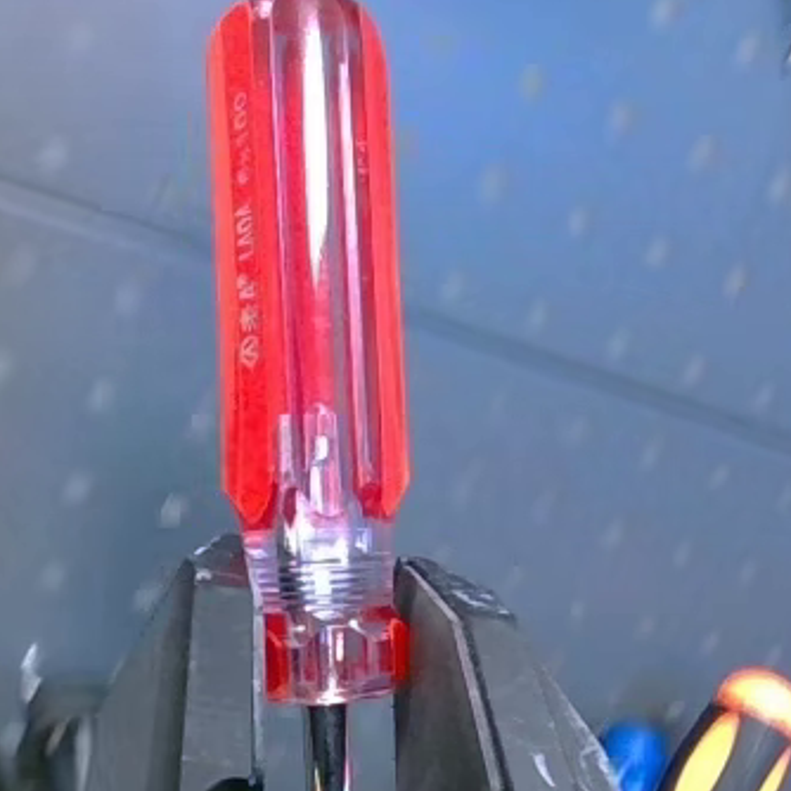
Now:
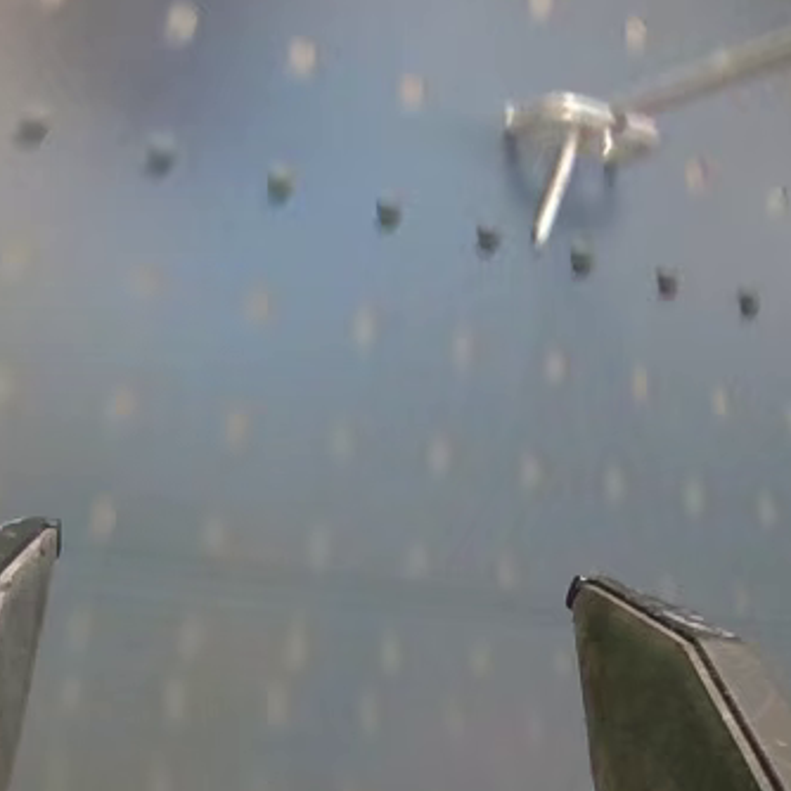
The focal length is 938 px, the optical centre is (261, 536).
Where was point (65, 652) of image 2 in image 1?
hidden
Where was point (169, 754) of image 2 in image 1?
hidden
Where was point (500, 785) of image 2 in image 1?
[647, 588]
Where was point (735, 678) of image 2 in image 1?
on the gripper
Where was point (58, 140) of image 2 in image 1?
out of view
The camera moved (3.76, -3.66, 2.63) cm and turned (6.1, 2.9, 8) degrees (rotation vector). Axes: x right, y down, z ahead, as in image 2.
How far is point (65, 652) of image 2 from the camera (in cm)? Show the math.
Same point in image 1: hidden, so can't triangulate
Estimated depth ≈ 21.4 cm
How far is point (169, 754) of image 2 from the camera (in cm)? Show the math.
Same point in image 1: hidden, so can't triangulate
Estimated depth ≈ 22.0 cm
